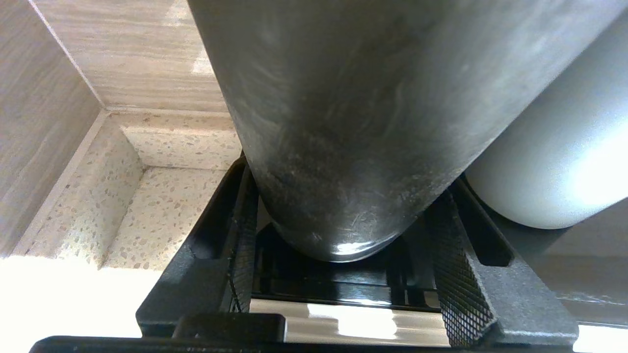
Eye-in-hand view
depth reading for the dark cup at x=343, y=122 - 56 millimeters.
distance camera to the surface at x=253, y=107 - 62 millimeters.
depth reading for the surface at x=18, y=123 - 154 millimeters.
direct distance the surface at x=469, y=30–the dark cup at x=343, y=122 - 24 millimeters.
extra depth of the surface at x=193, y=104 over the surface at x=274, y=100 - 148 millimeters.
the surface at x=273, y=320 depth from viewpoint - 72 millimeters.
the surface at x=469, y=30 range from camera - 40 millimeters.
